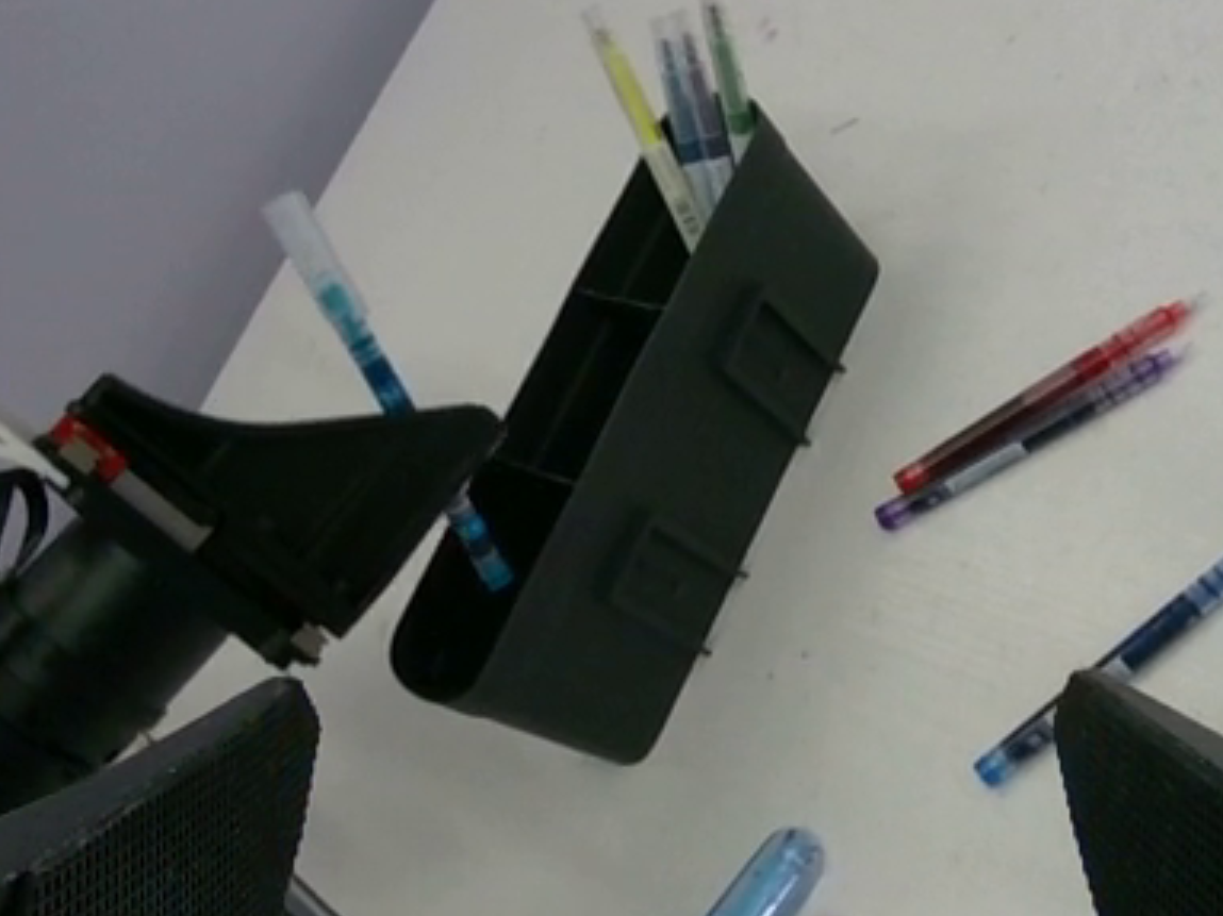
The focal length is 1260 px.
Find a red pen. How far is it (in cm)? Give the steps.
Position in the image: (1004, 422)
Edge pixels: (903, 490), (1195, 300)
Size in the image = sqrt((1195 - 903)^2 + (490 - 300)^2) = 348 px
Actual size ≈ 11.9 cm
Distance = focal length * actual size / size in the image = 1260 * 11.9 / 348 = 43.1 cm
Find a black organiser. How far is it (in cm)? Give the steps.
Position in the image: (678, 381)
Edge pixels: (507, 722), (795, 160)
Size in the image = sqrt((795 - 507)^2 + (722 - 160)^2) = 631 px
Actual size ≈ 22.4 cm
Distance = focal length * actual size / size in the image = 1260 * 22.4 / 631 = 44.7 cm
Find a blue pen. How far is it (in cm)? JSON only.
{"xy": [1160, 630], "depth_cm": 38.6}
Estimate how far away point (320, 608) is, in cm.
37.1
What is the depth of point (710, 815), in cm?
45.8
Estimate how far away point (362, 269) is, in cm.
73.5
